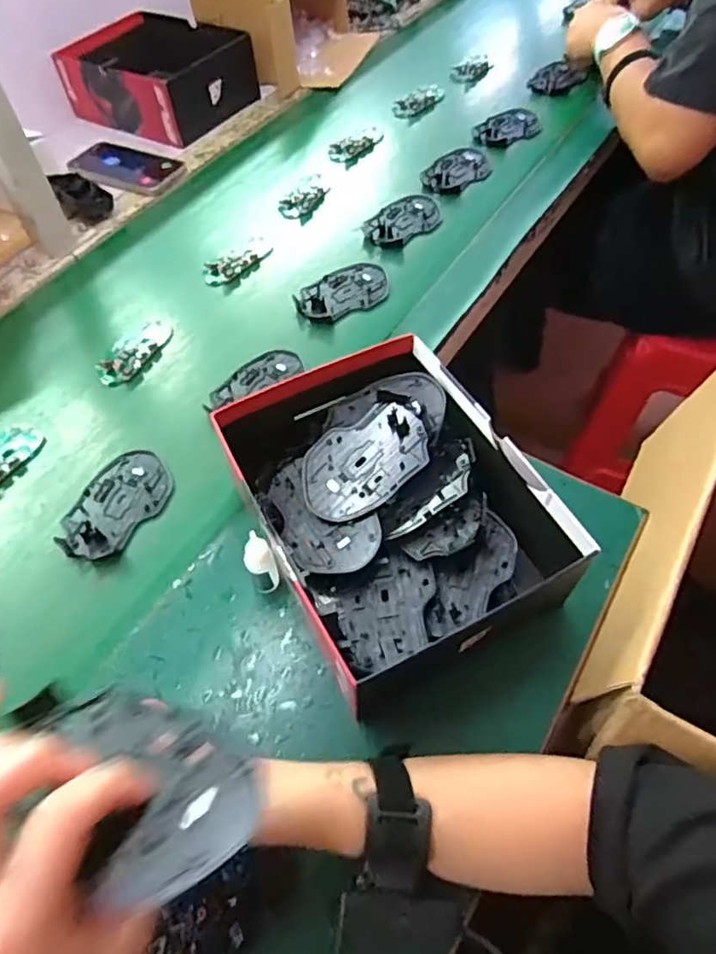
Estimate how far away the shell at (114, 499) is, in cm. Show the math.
Edges: (66, 556), (162, 461)
Real size: about 12.2 cm
Apparent size = sqrt((162 - 66)^2 + (556 - 461)^2) = 135 px
Focal length: about 600 px
Depth = focal length * real size / apparent size = 600 * 12.2 / 135 = 54.2 cm
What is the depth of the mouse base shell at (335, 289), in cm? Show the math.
Edges: (296, 311), (387, 277)
Real size: about 11.1 cm
Apparent size = sqrt((387 - 296)^2 + (311 - 277)^2) = 97 px
Depth = focal length * real size / apparent size = 600 * 11.1 / 97 = 68.7 cm
